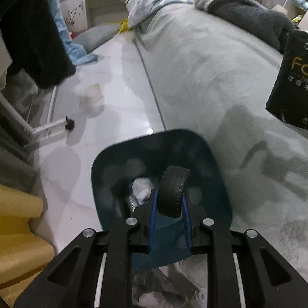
Query: Quick check: width of the small black toy tyre @ [174, 191], in m?
Result: The small black toy tyre @ [174, 191] is approximately 0.02 meters in width.
Query: The small black toy tyre @ [174, 191] length, in m?
Result: Measured along its longest side, the small black toy tyre @ [174, 191] is about 0.04 meters.
